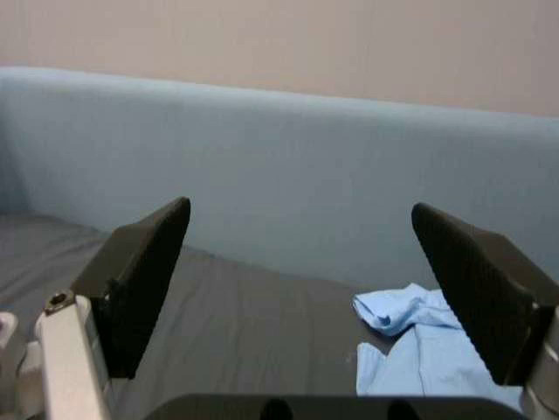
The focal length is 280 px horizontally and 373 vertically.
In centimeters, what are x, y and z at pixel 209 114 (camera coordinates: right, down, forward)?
(-19.5, -20.9, 80.8)

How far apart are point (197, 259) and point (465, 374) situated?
61.3cm

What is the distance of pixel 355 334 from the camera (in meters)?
0.554

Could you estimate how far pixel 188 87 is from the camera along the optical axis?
0.827m

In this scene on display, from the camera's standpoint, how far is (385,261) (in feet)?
2.524

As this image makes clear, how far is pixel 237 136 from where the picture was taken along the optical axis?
31.52 inches

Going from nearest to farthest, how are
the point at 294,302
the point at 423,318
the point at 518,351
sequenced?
the point at 518,351 < the point at 423,318 < the point at 294,302

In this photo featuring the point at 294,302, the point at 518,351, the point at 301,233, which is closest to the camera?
the point at 518,351

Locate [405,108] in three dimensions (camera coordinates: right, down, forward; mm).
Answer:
(326, -198, 718)

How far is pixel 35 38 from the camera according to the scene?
100.1 cm

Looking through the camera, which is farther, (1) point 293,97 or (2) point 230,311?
(1) point 293,97

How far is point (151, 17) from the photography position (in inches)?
35.50

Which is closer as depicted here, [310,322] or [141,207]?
[310,322]

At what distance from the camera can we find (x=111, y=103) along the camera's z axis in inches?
34.39

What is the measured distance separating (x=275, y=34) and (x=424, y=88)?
0.441 meters

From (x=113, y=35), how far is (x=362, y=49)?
81.2 cm

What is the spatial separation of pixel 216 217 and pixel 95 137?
44.9 cm

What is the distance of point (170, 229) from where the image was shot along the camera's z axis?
11.1 centimetres

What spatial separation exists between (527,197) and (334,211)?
45.6cm

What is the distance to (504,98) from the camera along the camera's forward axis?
2.473 feet

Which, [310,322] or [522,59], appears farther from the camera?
[522,59]

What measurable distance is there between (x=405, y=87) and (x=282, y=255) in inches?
19.67

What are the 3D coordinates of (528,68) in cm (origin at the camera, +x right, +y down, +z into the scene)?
(65.0, -27.7, 72.9)
